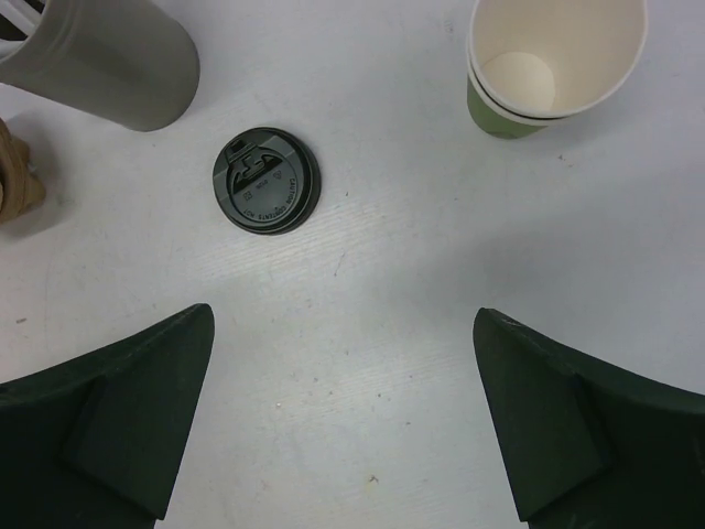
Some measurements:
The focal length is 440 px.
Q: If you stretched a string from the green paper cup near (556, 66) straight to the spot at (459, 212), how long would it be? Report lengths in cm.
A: ~12.9 centimetres.
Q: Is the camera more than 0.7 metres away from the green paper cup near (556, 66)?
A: No.
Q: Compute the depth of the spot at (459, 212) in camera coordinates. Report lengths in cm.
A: ~35.6 centimetres.
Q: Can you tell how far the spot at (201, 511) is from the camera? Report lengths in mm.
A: ~409 millimetres.
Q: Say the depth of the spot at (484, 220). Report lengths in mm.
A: ~354 millimetres.
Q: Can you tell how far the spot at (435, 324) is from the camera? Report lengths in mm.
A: ~365 millimetres.
